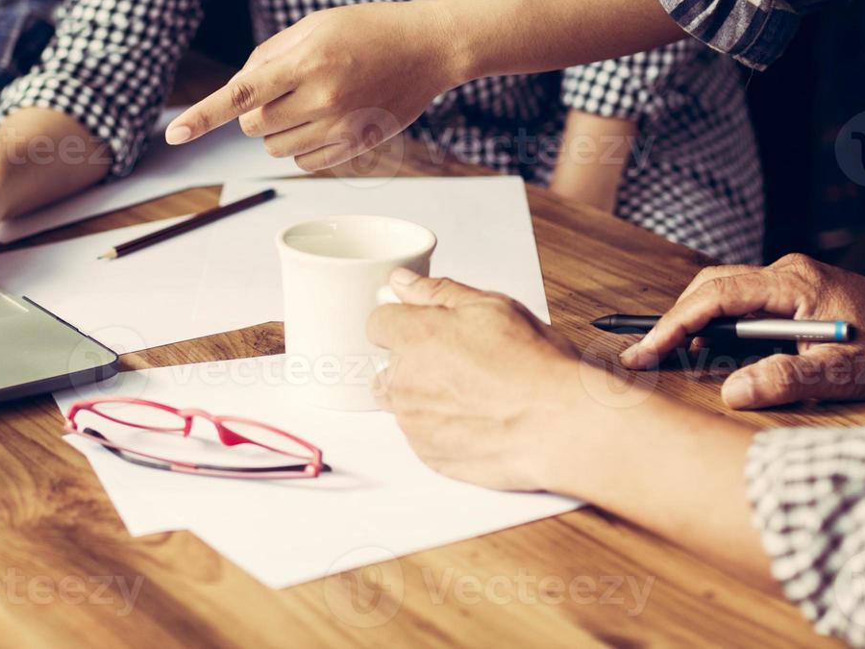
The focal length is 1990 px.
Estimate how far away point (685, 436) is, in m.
0.924
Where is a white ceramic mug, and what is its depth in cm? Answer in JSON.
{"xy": [342, 300], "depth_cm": 102.1}
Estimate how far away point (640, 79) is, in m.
1.514
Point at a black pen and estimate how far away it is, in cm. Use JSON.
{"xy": [736, 327], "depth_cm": 104.0}
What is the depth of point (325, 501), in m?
0.956
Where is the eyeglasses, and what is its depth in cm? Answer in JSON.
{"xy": [183, 423], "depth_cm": 102.6}
